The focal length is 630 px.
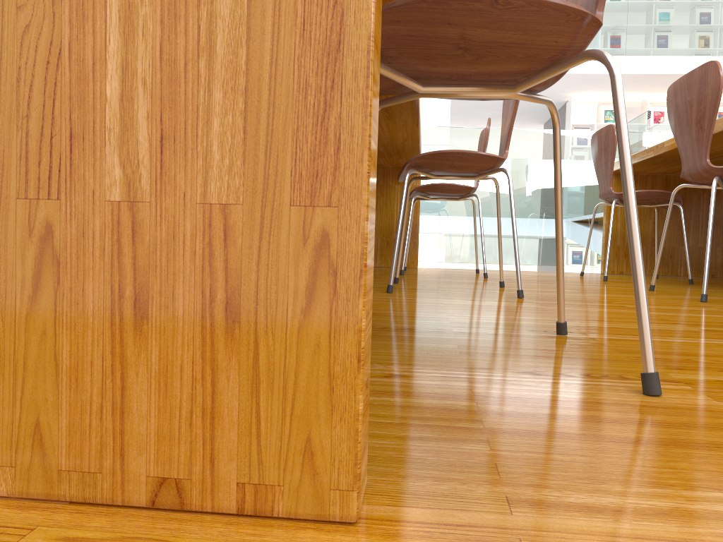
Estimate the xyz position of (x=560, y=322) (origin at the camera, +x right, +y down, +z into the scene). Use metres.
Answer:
(0.33, 0.08, 1.02)

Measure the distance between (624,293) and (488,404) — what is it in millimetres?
1648

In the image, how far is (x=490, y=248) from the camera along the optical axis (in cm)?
355

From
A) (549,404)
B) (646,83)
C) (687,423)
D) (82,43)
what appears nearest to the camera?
(82,43)

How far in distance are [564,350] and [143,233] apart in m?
0.69

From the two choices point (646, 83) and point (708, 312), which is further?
point (646, 83)

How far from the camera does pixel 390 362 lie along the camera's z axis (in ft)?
2.46

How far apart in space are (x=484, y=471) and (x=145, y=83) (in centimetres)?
30

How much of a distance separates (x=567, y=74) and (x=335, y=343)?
27.8ft

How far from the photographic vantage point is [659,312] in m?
1.45

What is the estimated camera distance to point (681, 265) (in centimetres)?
345

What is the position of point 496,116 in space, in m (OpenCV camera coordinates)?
(2.31, -2.64, 10.68)

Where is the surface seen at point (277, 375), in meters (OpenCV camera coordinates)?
(-0.04, 0.05, 0.32)

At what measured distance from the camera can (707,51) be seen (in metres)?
7.85

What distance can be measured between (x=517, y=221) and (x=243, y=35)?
337 centimetres

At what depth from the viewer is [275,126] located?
312 millimetres

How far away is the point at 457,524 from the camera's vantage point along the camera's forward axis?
1.06 ft

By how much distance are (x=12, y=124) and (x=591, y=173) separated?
355cm

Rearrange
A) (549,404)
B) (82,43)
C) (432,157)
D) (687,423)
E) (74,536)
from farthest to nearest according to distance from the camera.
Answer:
(432,157) > (549,404) > (687,423) > (82,43) > (74,536)

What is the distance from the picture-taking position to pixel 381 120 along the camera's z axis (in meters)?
2.14

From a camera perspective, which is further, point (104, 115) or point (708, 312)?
point (708, 312)

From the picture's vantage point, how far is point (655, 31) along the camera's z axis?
789cm

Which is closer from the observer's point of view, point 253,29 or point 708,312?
point 253,29
